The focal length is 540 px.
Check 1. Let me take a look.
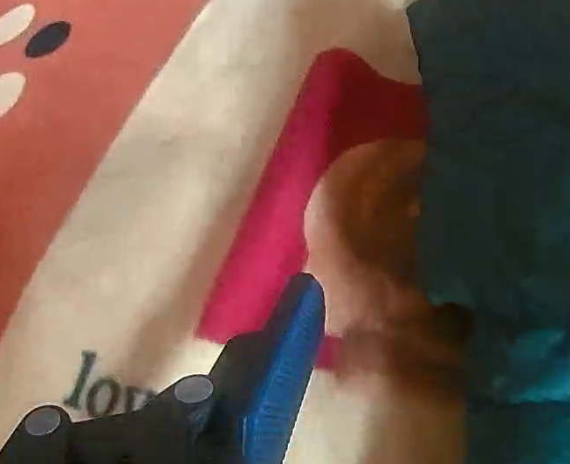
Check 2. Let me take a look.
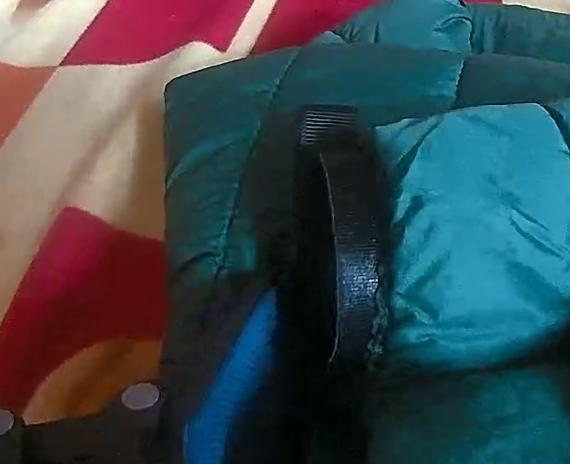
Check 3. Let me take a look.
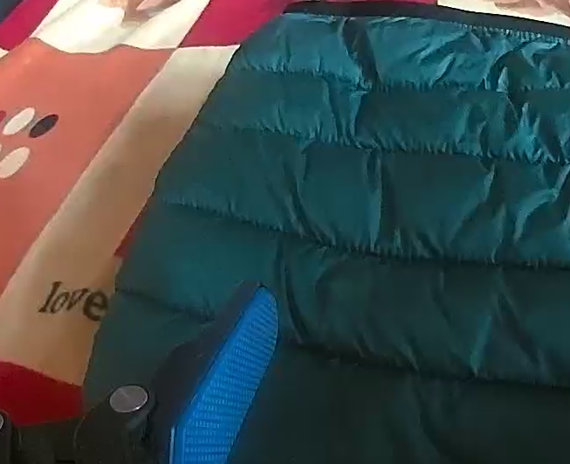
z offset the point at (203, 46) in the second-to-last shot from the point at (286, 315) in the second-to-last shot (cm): 12
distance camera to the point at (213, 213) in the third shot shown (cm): 19
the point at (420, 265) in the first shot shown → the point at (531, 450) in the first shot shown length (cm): 8
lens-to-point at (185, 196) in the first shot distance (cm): 21
